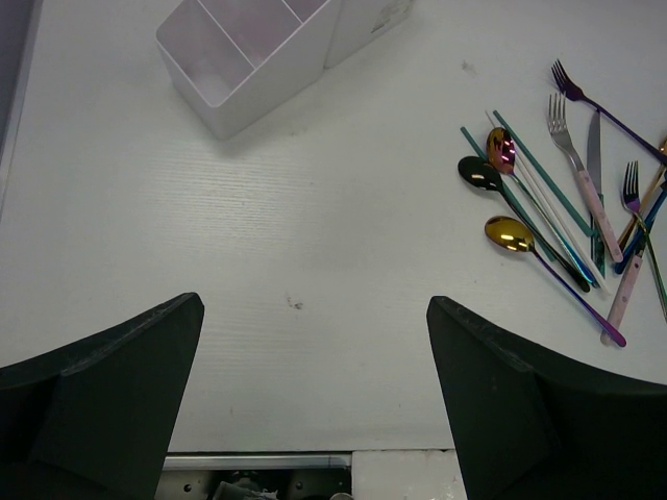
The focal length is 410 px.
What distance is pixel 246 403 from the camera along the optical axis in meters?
0.386

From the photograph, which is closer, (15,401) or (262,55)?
(15,401)

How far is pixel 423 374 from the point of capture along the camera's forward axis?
1.370 feet

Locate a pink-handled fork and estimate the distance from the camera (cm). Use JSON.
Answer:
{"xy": [609, 240], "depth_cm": 46.6}

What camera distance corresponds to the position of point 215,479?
1.179 ft

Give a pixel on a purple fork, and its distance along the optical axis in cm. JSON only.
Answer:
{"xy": [599, 104], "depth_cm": 51.3}

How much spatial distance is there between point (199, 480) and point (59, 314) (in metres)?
0.200

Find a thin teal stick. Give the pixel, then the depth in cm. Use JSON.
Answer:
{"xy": [539, 168], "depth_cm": 48.0}

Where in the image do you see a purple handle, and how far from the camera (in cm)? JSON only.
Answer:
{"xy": [579, 297], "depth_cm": 45.5}

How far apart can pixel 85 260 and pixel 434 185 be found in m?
0.367

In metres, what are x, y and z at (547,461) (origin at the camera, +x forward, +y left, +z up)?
(0.069, -0.038, -0.036)

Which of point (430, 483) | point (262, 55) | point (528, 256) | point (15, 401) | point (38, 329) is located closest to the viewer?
point (15, 401)

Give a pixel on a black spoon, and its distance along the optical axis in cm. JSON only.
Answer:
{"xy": [479, 174], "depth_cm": 45.5}

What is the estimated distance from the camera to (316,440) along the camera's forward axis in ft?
1.280

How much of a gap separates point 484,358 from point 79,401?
87 mm

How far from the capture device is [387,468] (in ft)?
1.292

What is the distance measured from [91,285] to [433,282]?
0.341 metres

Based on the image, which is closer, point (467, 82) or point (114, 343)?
point (114, 343)

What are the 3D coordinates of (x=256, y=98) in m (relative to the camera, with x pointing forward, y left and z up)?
(0.392, 0.070, 0.152)

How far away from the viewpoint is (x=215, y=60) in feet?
1.393

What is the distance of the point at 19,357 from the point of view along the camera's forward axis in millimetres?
363

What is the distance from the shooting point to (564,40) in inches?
20.56
